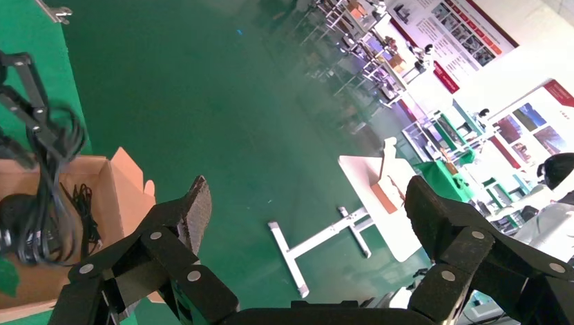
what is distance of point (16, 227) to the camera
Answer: 46.1cm
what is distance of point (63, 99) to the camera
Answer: 65.9cm
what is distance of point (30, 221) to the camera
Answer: 47.0cm
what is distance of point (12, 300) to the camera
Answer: 42.6cm
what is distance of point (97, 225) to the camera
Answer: 55.3cm
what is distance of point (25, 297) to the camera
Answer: 43.6cm
